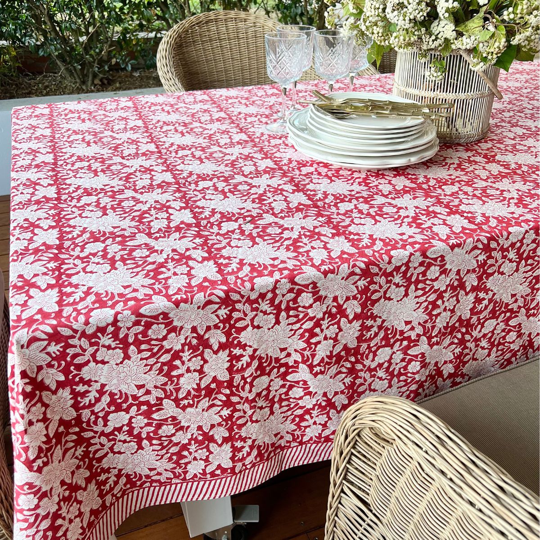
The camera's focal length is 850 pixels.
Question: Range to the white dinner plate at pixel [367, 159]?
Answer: About 1.52 meters

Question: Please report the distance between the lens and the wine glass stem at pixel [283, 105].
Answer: About 1.78 meters

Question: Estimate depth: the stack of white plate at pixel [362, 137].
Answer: About 1.52 meters

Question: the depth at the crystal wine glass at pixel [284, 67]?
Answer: About 1.66 meters

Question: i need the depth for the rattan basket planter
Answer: About 1.62 meters

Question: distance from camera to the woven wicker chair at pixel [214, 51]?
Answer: About 2.60 meters

